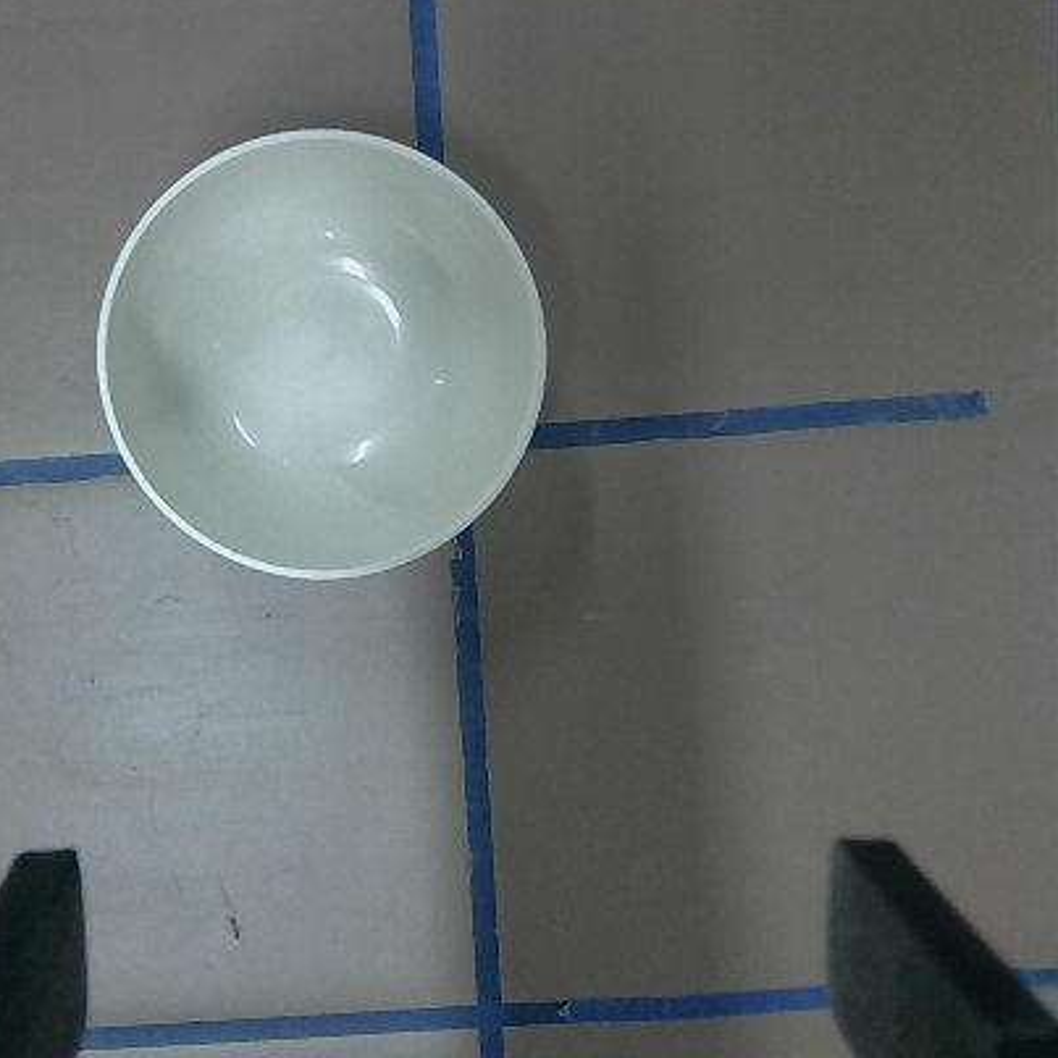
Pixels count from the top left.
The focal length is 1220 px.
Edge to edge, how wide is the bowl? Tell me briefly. About 5.9 inches across.
